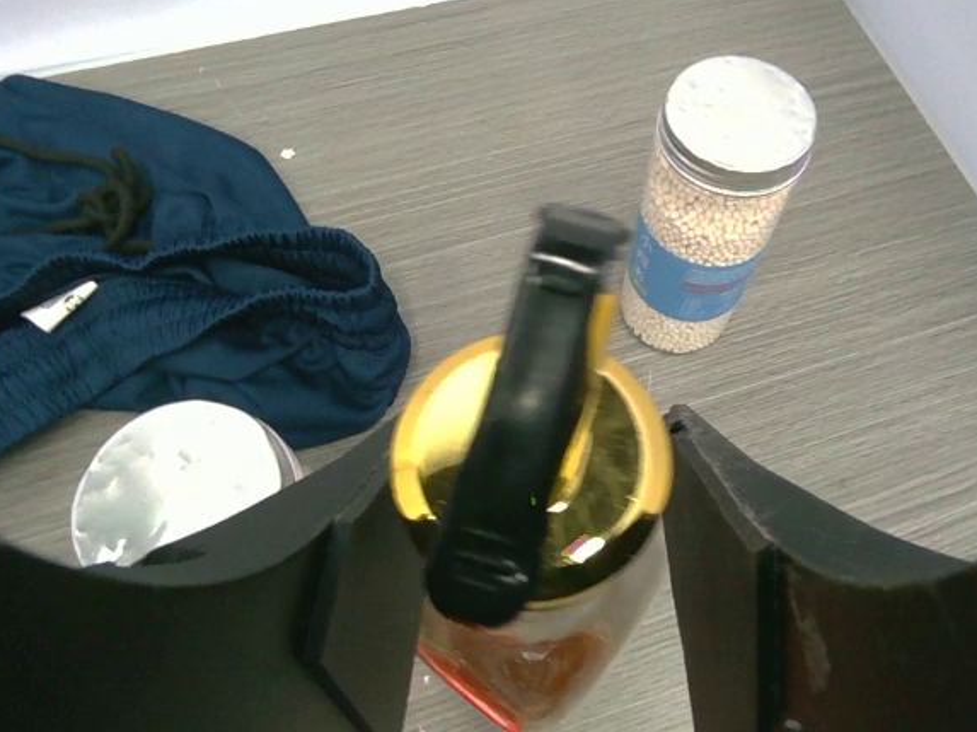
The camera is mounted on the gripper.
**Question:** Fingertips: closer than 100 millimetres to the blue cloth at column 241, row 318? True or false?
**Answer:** False.

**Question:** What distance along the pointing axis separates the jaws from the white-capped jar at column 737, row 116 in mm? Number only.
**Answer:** 150

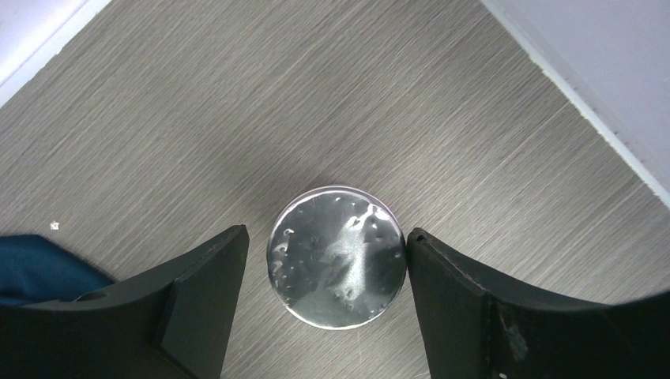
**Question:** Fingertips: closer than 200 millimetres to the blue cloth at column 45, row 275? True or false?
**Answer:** False.

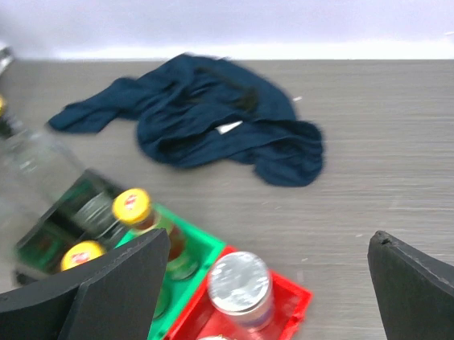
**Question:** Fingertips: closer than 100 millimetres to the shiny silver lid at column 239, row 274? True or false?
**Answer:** False.

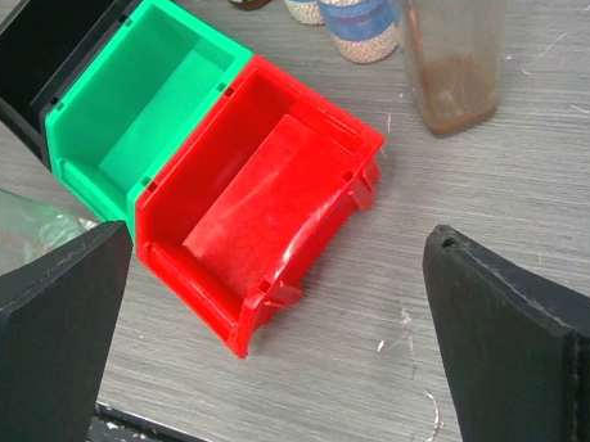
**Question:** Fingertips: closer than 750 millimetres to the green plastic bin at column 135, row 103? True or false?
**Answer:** True.

